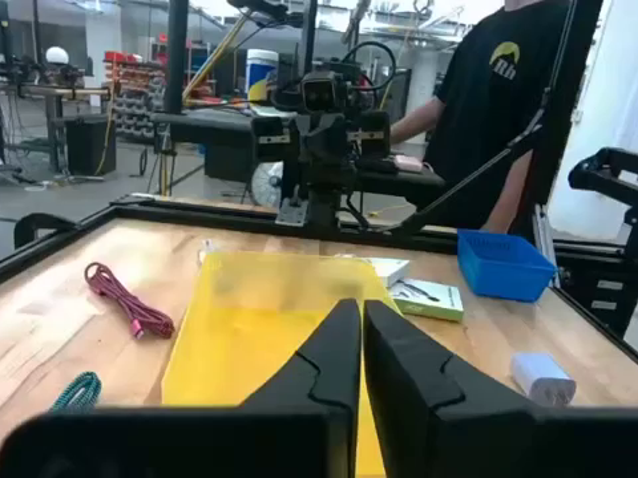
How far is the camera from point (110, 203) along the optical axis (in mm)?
763

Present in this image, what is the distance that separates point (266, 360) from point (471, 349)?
227 millimetres

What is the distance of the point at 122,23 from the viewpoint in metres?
4.273

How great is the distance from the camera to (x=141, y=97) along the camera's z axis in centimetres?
428.2

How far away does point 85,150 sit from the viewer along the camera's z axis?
12.437 feet

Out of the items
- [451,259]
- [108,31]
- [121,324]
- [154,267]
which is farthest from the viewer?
[108,31]

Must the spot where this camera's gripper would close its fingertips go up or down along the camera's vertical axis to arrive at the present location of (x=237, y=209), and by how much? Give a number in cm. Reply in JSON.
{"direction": "up", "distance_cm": 7.6}

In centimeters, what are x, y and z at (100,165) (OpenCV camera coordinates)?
(-197.3, -66.5, 388.5)

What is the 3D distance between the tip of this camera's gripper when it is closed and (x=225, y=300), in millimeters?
392

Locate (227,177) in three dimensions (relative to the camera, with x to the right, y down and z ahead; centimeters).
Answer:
(-75.7, -51.3, 359.1)

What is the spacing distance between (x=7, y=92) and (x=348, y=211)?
4218 millimetres

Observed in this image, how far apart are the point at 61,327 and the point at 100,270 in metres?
0.107

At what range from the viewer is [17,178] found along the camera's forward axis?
362.0 centimetres

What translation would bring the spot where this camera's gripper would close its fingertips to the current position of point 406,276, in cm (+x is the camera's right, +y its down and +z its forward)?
(11.5, 3.5, 51.6)

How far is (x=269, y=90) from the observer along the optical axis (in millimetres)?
1456

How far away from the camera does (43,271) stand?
1.733ft

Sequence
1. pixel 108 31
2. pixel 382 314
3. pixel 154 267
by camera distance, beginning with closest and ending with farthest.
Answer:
pixel 382 314, pixel 154 267, pixel 108 31

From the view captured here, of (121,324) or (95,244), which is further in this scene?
(95,244)

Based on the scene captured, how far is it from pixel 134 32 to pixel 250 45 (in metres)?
3.547

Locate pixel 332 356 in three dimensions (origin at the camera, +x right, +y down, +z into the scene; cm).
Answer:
(0.2, 2.0, 7.3)

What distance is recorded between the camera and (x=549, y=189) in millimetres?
725

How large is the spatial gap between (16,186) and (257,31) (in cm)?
314.7

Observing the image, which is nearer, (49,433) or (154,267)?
(49,433)

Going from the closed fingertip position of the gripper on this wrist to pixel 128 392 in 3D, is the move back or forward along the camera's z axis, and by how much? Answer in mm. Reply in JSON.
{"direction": "forward", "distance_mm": 241}

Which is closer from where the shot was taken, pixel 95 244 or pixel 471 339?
pixel 471 339

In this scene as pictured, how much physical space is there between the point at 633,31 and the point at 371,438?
3.794 metres

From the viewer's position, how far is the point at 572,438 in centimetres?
3.4
